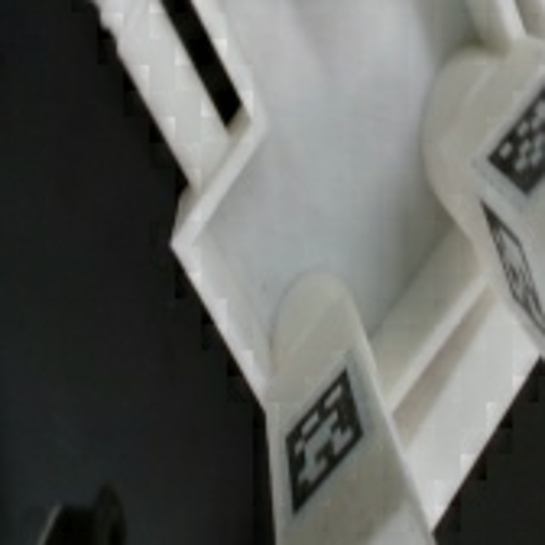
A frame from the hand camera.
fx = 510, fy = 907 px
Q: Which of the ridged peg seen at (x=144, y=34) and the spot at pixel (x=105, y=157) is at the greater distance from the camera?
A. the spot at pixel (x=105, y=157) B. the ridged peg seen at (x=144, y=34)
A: A
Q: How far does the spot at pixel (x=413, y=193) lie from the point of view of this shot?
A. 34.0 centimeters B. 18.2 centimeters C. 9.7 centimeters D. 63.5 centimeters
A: B
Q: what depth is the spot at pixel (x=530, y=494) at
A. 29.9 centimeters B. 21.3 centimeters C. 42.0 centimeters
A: B
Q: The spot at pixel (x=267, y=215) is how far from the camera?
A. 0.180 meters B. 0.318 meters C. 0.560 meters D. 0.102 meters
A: A
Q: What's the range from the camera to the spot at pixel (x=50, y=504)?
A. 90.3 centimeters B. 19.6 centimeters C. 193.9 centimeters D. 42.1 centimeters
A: B
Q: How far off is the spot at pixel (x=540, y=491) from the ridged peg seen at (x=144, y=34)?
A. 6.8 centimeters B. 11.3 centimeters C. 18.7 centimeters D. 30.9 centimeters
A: C
